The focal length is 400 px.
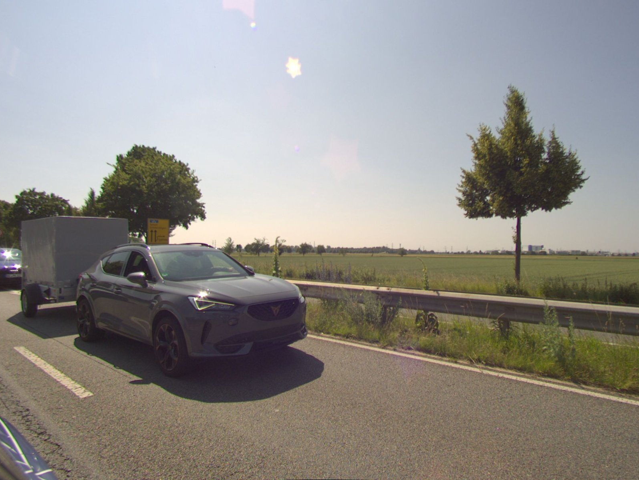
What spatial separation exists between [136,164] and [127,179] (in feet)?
5.31

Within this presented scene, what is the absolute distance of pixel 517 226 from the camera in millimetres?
19253

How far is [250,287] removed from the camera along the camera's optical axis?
194 inches

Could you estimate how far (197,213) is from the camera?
40165 mm

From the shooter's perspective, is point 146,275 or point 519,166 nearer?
point 146,275

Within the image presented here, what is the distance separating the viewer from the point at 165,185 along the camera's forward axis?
44.8 m

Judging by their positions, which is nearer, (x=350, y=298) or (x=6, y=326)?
(x=350, y=298)

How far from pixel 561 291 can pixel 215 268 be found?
1453 cm

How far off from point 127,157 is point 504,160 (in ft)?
127

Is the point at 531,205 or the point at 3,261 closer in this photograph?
the point at 3,261

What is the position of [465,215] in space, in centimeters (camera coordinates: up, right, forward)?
(124, 750, 2025)

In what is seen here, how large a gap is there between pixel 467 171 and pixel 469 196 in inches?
56.3

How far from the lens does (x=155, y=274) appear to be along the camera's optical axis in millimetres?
5144

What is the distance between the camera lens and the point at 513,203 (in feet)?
60.8

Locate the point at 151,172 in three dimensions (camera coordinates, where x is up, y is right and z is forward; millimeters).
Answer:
(6462, -16548, 39461)

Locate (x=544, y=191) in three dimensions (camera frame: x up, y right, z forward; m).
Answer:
(2.15, 10.18, 17.85)

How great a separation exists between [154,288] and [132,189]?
3615cm

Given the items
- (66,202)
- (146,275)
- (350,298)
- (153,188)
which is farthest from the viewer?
(66,202)

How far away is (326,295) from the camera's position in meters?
7.33

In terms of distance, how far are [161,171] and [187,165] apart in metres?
6.66

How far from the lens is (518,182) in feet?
56.8

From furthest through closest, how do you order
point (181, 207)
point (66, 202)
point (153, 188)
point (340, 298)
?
point (66, 202), point (181, 207), point (153, 188), point (340, 298)

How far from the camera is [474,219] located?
20329 mm
